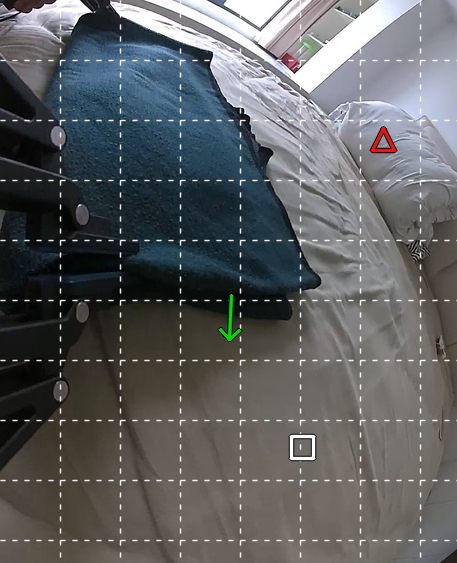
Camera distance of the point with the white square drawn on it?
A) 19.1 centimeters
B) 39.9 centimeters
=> A)
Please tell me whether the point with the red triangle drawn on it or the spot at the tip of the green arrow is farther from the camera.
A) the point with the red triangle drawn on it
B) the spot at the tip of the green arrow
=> A)
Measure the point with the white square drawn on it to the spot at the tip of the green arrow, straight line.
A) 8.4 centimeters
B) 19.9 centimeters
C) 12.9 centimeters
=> C)
